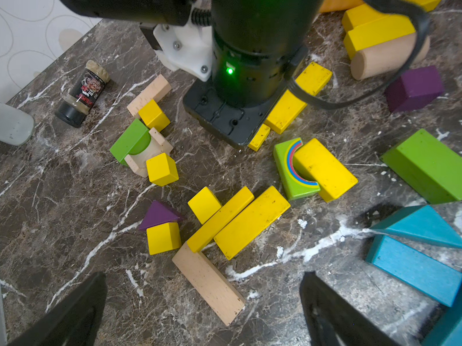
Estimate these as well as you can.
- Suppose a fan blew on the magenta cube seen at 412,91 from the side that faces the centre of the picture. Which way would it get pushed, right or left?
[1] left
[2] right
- [2] right
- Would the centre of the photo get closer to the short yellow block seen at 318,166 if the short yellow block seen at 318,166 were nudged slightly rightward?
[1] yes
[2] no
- [2] no
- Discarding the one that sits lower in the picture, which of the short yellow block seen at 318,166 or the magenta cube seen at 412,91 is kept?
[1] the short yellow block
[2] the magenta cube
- [2] the magenta cube
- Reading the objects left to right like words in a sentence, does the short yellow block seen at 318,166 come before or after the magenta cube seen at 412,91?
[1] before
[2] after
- [1] before
